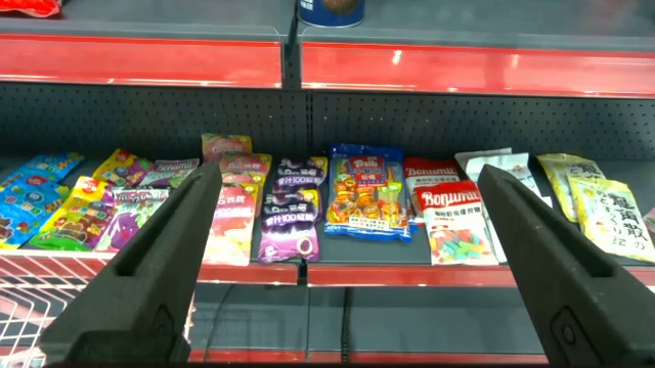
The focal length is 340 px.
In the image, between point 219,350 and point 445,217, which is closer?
point 445,217

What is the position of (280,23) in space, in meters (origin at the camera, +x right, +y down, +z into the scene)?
(-0.046, -0.157, 0.308)

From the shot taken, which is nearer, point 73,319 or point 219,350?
point 73,319

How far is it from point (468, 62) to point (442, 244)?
40.2 centimetres

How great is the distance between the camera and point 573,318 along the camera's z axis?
0.078 metres

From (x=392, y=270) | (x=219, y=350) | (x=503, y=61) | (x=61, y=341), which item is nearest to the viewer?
(x=61, y=341)

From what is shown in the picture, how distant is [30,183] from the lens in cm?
69.7

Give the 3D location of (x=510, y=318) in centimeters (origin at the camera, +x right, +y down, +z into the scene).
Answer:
(52.0, 36.9, 96.4)

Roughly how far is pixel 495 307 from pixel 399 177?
1.886ft

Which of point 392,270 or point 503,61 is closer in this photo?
point 503,61

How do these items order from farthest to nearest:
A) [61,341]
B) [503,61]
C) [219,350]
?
[219,350] > [503,61] > [61,341]

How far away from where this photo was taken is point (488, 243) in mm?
626

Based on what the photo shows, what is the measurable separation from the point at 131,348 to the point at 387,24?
323 millimetres

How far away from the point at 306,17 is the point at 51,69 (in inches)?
9.54

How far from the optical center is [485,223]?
632 mm

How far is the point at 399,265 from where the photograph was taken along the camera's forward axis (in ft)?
1.993

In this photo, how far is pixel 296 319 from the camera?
0.925 m

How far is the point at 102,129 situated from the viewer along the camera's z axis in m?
0.729

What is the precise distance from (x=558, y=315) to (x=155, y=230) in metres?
0.106

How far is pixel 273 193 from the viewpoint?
0.692 m

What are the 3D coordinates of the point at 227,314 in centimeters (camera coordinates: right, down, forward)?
(-28.3, 34.1, 91.7)

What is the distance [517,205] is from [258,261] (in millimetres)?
544

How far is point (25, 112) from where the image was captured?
697mm
